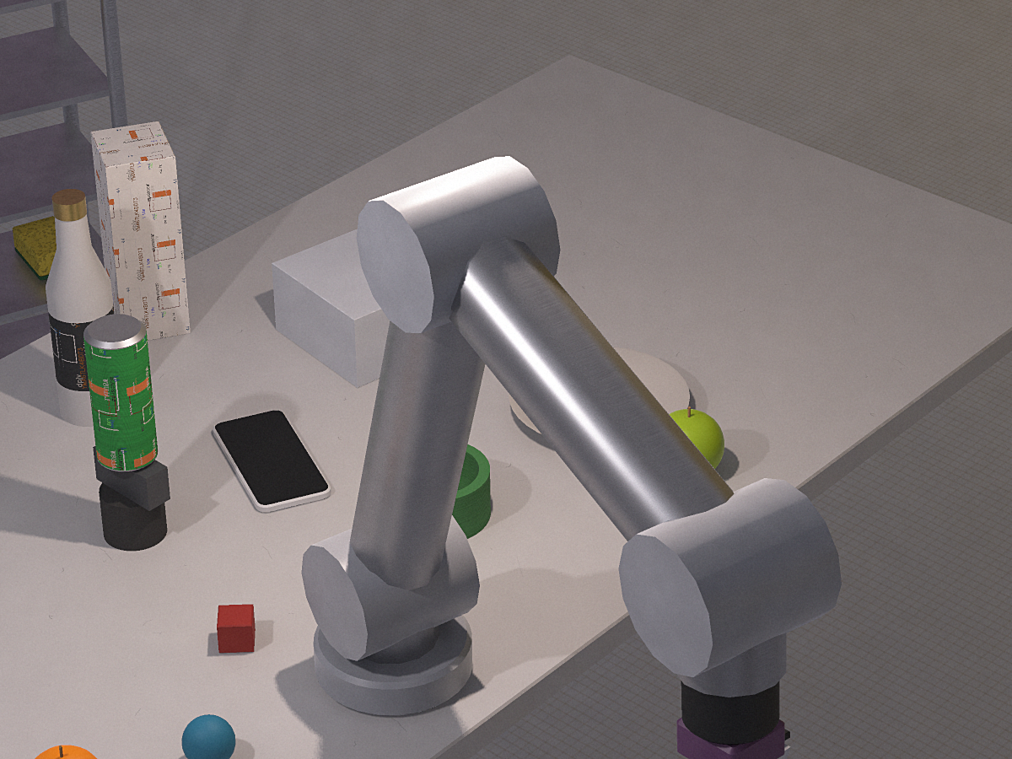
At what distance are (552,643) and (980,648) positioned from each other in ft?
3.97

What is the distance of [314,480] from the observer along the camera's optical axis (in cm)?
254.2

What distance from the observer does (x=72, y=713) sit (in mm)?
2285

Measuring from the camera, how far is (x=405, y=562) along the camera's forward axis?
7.233ft

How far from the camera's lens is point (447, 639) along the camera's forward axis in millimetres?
2305

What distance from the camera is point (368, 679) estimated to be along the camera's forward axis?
2263 mm

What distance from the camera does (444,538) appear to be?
7.260 ft

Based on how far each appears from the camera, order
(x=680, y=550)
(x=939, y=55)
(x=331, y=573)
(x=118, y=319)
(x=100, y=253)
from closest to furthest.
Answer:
(x=680, y=550)
(x=331, y=573)
(x=118, y=319)
(x=100, y=253)
(x=939, y=55)

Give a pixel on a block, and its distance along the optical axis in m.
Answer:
(235, 628), 2.334 m

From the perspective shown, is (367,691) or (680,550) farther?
(367,691)

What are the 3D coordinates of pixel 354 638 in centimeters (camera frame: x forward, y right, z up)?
(224.3, -12.1, -20.8)

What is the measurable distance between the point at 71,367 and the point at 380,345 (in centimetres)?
29.5

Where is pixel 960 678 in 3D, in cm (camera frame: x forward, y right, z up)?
(338.3, 54.9, -36.1)

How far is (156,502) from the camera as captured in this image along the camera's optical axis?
8.008 feet

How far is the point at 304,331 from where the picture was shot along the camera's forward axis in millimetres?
2727

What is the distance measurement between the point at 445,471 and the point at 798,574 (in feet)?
1.31

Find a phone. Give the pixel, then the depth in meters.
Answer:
[271,461], 2.567 meters

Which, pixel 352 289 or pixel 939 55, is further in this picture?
pixel 939 55

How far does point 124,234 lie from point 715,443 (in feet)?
2.00
